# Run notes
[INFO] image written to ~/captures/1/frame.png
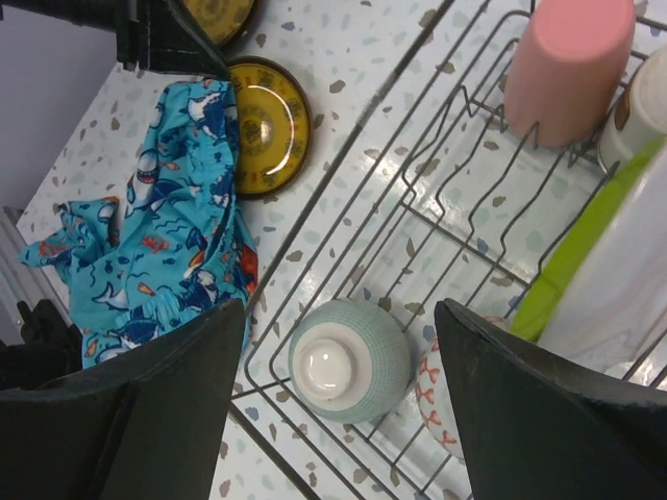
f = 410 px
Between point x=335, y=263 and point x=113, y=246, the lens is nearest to point x=335, y=263.
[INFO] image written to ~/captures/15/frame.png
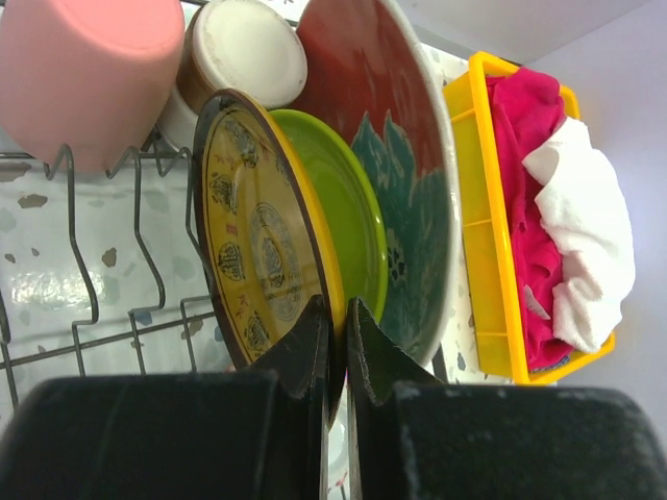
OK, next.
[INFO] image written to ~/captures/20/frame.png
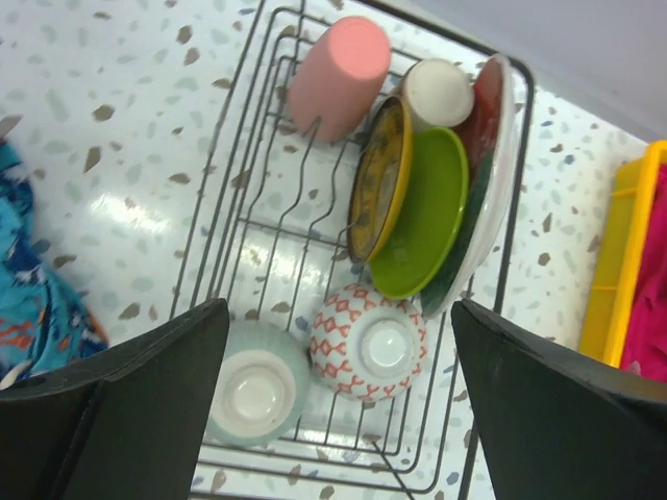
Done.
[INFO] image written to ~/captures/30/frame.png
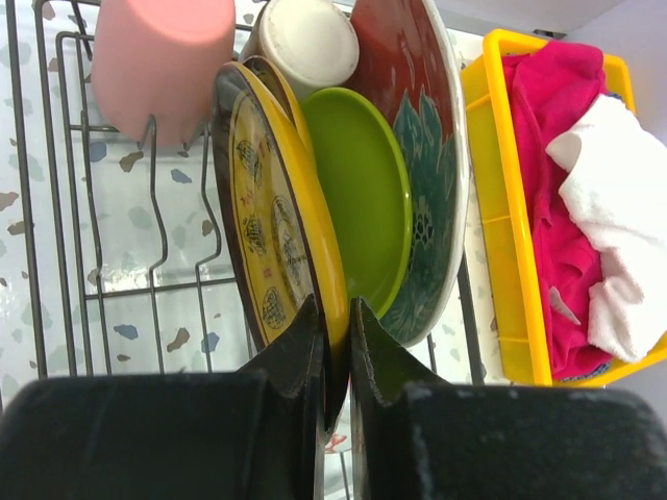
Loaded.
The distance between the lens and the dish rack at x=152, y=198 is 29.9 cm.
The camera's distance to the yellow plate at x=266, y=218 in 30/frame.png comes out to 20.4 cm.
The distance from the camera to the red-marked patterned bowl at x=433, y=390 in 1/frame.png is 30.4 cm.
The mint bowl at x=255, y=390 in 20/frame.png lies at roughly 32.6 cm from the camera.
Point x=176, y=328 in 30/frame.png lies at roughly 29.7 cm from the camera.
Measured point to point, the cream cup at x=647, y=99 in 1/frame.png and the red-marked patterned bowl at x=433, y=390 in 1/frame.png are 23.1 cm apart.
